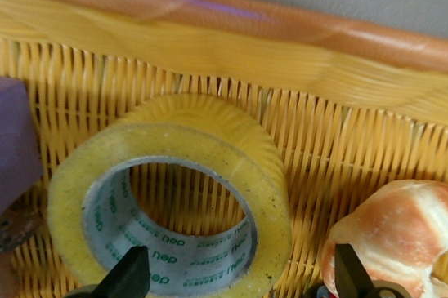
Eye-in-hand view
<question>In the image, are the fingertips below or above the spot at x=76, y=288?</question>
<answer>above</answer>
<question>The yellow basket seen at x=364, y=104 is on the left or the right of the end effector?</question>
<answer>right</answer>
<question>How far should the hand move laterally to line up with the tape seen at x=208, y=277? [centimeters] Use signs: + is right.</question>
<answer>-1.9</answer>
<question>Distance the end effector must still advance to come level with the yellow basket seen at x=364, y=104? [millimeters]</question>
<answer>7</answer>
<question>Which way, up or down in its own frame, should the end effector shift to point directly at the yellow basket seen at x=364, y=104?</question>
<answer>up</answer>
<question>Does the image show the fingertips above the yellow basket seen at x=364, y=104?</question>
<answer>no</answer>
